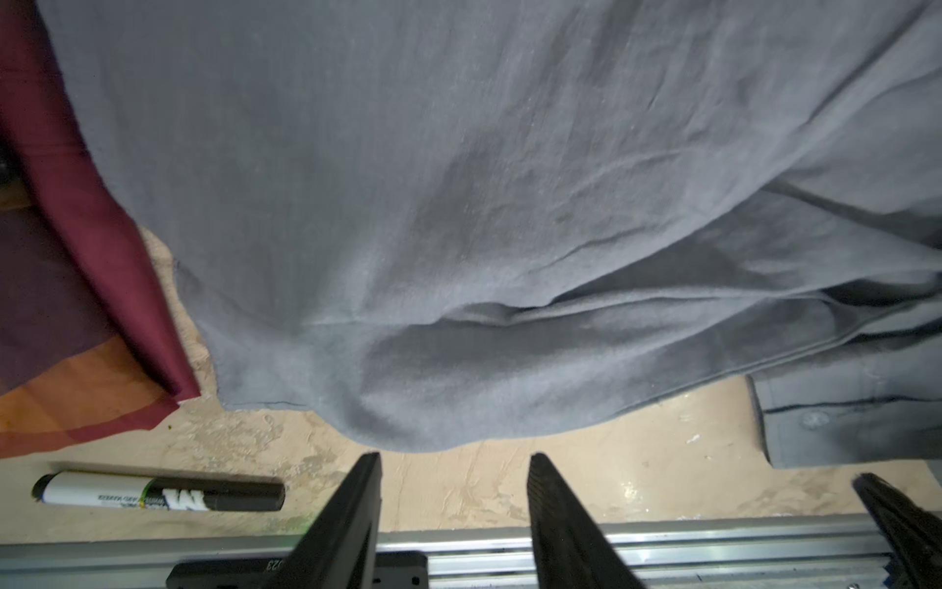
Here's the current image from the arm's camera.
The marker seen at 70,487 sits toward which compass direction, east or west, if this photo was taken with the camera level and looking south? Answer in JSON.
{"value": "east"}
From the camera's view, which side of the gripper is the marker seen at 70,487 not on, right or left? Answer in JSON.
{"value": "right"}
